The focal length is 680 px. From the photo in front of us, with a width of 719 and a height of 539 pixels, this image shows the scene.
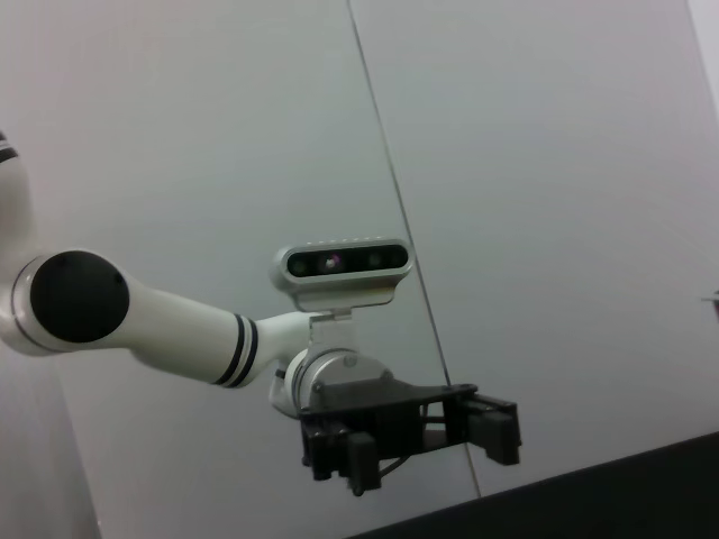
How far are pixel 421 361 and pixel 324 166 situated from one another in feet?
0.818

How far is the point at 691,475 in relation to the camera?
0.677 metres

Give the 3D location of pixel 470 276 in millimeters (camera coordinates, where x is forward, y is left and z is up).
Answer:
(784, -119, -6)

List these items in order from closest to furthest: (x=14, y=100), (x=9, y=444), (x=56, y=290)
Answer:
(x=56, y=290), (x=14, y=100), (x=9, y=444)

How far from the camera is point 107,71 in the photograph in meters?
0.756

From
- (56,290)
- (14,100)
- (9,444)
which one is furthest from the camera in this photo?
(9,444)

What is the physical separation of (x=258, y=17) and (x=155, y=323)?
0.444 metres

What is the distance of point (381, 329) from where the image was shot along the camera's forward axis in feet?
2.553

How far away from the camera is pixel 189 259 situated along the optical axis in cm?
76.6

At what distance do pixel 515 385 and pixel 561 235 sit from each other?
182mm

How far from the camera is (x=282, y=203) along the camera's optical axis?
77.5 cm

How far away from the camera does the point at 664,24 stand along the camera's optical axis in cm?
80.2

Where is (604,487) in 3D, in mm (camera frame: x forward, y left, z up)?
(705, -244, -222)

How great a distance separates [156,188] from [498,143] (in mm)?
391

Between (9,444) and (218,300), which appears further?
(9,444)

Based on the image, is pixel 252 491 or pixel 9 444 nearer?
pixel 252 491

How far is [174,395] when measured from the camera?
76.0 centimetres

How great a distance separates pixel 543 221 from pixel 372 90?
0.248 metres

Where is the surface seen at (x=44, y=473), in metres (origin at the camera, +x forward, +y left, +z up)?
(1.548, 0.727, -0.456)

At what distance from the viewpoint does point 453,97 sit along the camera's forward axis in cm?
78.5

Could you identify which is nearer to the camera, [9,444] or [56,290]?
[56,290]

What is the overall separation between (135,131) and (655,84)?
59.8 centimetres

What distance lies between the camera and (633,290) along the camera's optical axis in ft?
2.594
